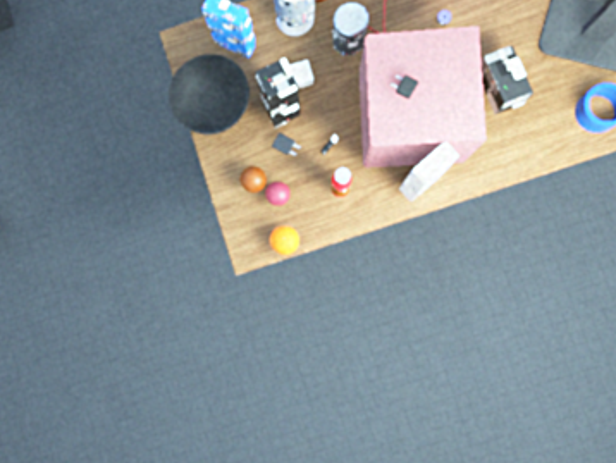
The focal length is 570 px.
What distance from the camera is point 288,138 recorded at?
1361 mm

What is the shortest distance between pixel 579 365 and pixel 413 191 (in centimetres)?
105.1

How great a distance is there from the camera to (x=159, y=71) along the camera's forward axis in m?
2.076

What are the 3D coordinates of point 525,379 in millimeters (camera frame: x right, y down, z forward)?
(702, 485, 1917)

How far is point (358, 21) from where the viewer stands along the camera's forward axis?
129.4 cm

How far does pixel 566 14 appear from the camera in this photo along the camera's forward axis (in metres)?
1.394

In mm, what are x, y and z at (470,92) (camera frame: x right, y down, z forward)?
(320, -276, 1198)

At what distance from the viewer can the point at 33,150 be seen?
2043mm

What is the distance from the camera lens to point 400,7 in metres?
1.413

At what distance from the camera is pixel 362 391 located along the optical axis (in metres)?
1.916

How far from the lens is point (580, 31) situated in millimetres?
1388

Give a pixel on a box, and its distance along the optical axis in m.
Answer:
[429,171], 1.172 m
